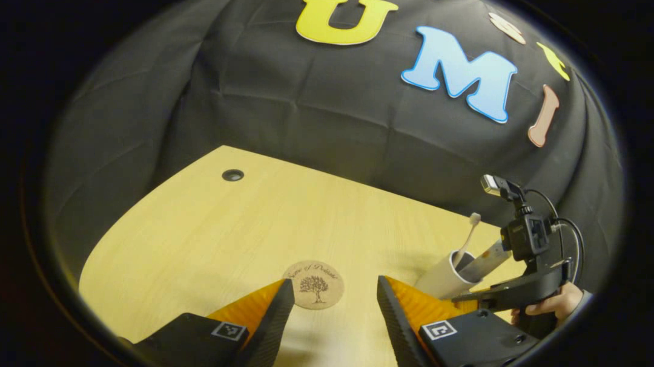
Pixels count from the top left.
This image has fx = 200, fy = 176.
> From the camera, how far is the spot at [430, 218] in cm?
53.3 cm
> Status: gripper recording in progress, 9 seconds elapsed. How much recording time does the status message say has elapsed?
The status message says 9 seconds have elapsed.
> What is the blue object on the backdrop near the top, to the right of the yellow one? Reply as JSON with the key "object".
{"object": "letter M"}
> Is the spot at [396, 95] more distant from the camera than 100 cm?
no
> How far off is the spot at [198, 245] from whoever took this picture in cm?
27.5 cm
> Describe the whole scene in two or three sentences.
A light wooden table stands against black fabric decorated with colourful letters. On the table are a round wooden disc with a tree design and a white cup holding a toothbrush and a tube. Two black and orange gripper fingers reach in from the bottom, and a hand holds a black device with a camera on the right.
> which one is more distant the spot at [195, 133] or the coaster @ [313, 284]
the spot at [195, 133]
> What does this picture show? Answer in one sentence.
It shows a fisheye view of a light wooden table in front of a black cloth backdrop, with gripper fingers reaching in from the bottom and another handheld device at the right.
